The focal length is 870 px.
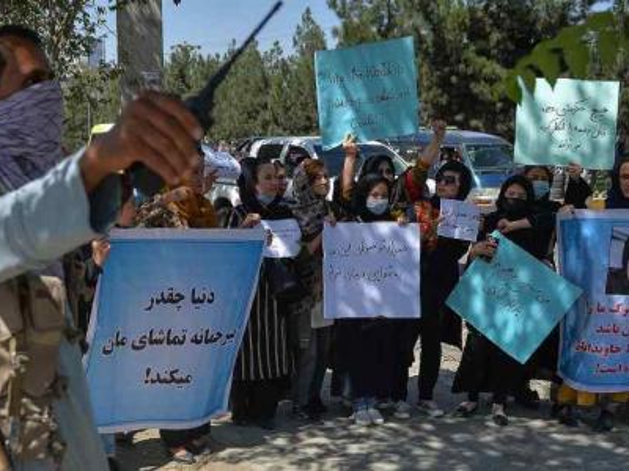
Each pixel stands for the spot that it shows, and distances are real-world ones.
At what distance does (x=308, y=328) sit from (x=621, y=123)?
22306 millimetres

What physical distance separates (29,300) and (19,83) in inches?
17.7

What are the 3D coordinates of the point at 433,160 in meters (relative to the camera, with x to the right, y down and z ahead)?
(0.79, -0.50, 5.79)

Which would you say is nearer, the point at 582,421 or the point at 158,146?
the point at 158,146

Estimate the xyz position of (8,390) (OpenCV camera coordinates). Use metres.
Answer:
(-0.64, 0.32, 1.77)

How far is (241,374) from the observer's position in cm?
532

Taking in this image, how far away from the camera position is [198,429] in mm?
4911

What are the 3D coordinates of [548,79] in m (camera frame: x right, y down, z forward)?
(0.57, -0.38, 2.13)

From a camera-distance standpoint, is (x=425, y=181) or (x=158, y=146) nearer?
(x=158, y=146)

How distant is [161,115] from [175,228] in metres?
3.24

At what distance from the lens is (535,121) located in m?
5.66

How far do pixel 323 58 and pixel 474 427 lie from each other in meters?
2.53

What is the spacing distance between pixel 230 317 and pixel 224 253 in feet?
1.21

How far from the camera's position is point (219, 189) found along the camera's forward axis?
15.2 meters

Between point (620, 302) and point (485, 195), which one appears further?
point (485, 195)

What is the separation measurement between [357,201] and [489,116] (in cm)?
2032

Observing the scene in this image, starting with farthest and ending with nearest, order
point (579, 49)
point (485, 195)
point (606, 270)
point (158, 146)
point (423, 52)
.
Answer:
point (423, 52) > point (485, 195) > point (606, 270) > point (579, 49) > point (158, 146)

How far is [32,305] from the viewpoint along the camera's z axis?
1.77 m

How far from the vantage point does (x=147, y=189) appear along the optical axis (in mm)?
1447

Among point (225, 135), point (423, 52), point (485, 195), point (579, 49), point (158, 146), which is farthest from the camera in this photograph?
point (225, 135)

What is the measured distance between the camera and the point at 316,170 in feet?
18.7

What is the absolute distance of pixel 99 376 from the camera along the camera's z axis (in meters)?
4.40

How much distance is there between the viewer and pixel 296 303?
550 cm
